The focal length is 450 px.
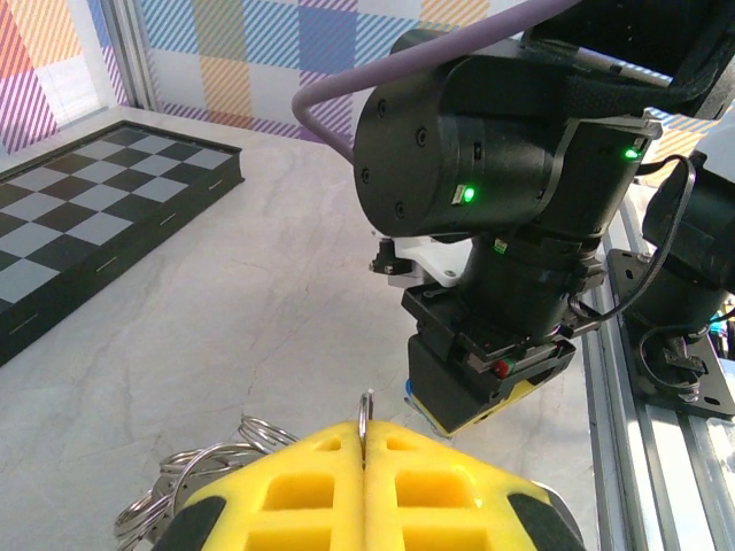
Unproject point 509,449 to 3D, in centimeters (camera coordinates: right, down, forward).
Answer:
(10.1, 11.7, 30.4)

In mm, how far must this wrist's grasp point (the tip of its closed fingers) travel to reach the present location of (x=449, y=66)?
107

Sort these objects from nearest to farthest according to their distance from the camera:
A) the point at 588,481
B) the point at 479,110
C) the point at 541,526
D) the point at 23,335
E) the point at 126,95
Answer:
the point at 541,526 < the point at 479,110 < the point at 588,481 < the point at 23,335 < the point at 126,95

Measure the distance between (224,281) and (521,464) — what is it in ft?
0.944

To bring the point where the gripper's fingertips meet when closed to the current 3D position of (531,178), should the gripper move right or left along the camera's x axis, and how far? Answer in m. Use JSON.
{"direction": "right", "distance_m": 0.059}

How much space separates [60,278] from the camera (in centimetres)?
35.0

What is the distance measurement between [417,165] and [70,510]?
0.275 metres

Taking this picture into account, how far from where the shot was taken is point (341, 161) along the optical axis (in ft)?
2.041

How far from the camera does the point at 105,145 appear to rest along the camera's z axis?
52.5 centimetres

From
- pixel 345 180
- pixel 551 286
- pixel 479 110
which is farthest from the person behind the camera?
pixel 345 180

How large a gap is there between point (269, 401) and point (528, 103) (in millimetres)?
257

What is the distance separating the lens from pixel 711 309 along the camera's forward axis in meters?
0.356

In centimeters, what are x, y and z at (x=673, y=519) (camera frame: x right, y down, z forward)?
(19.3, 14.9, 27.5)

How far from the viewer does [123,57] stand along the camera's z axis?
2.402ft

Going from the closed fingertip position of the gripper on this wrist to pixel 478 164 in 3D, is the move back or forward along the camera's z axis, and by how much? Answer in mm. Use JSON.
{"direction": "forward", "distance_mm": 50}

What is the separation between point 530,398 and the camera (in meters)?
0.338

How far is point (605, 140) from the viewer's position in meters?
0.173

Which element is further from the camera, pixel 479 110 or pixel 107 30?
pixel 107 30

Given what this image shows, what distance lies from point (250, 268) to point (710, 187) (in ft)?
1.225

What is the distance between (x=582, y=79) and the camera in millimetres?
145

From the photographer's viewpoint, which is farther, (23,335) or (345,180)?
(345,180)

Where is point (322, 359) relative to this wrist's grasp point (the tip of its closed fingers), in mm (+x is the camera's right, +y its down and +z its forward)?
(-31, 30, 261)

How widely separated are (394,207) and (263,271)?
0.291 metres

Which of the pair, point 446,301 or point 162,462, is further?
point 162,462

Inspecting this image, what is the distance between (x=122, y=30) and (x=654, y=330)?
0.829 meters

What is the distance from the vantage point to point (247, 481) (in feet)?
0.222

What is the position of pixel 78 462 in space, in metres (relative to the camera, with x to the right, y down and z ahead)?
(-0.176, 0.116, 0.278)
